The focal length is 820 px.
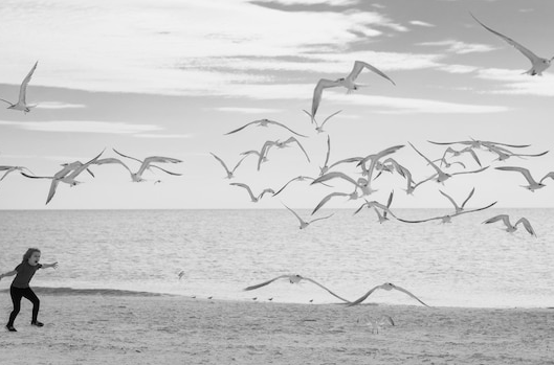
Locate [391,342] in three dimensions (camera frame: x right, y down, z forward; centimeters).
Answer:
(240, 337, 1730)

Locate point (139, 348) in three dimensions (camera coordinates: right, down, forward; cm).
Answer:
(-259, 315, 1550)

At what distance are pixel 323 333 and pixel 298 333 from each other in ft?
1.81

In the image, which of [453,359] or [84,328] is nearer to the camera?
[453,359]

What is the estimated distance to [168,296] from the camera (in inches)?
1160

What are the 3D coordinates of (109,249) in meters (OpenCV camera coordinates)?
(-15.66, 6.26, 76.67)

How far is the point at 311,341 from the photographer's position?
679 inches

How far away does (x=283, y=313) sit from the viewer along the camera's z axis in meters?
22.4

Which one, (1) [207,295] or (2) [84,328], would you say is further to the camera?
(1) [207,295]

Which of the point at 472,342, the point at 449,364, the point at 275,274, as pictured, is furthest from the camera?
the point at 275,274

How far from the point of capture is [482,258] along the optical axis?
6310 centimetres

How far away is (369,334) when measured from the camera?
731 inches

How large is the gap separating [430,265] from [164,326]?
136 ft

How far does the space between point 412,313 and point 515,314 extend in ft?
9.49

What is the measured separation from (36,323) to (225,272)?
32203 mm

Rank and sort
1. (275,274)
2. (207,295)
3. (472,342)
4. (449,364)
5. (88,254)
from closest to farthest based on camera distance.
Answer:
(449,364) → (472,342) → (207,295) → (275,274) → (88,254)

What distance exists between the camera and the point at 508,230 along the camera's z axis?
69.4ft

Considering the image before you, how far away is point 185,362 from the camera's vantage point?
14.2 meters

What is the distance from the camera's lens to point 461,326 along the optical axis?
66.3ft

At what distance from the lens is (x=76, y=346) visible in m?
15.5

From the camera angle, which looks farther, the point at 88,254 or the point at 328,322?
the point at 88,254

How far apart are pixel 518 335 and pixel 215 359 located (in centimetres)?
796

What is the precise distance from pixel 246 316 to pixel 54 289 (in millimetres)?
12587
